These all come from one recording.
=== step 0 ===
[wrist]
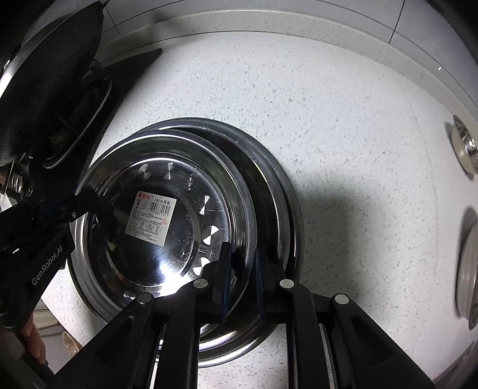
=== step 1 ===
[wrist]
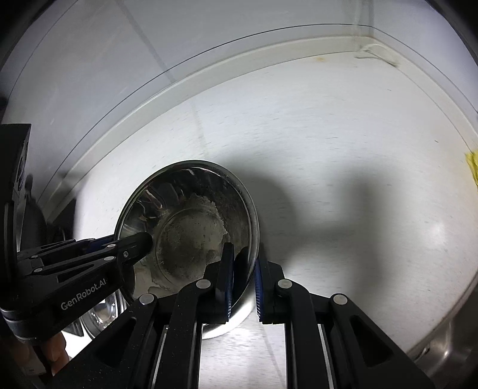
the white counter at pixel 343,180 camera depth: 213 mm
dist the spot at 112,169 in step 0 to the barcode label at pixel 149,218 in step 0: 59 mm
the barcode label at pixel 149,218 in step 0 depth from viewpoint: 136 mm
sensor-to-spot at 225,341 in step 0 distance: 97 mm
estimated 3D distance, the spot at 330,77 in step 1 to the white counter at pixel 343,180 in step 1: 245 mm
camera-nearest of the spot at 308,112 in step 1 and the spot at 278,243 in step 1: the spot at 278,243 in step 1
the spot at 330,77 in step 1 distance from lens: 282 mm
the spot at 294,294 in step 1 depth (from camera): 69 mm
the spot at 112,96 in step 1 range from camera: 287 mm
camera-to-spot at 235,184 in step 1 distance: 139 mm
